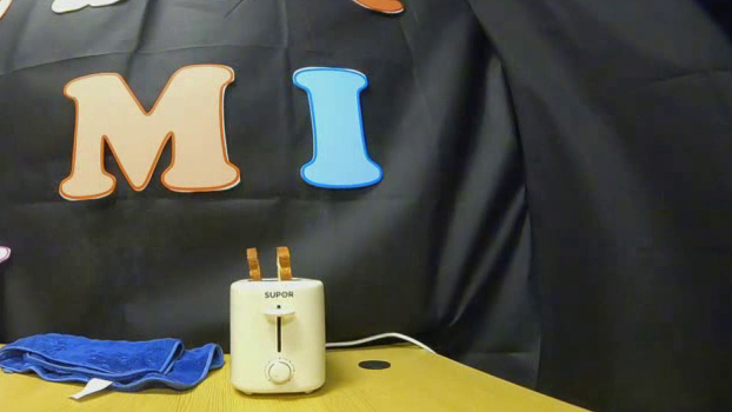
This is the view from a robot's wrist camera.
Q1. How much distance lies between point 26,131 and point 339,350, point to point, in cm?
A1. 95.4 cm or so.

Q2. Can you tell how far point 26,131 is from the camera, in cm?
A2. It's 61.1 cm away.

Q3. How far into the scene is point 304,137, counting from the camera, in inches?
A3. 32.5 in, roughly.

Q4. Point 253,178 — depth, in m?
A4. Looks like 0.771 m.

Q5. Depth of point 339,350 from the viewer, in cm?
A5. Estimated at 75.9 cm.

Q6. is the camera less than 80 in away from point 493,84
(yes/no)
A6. yes

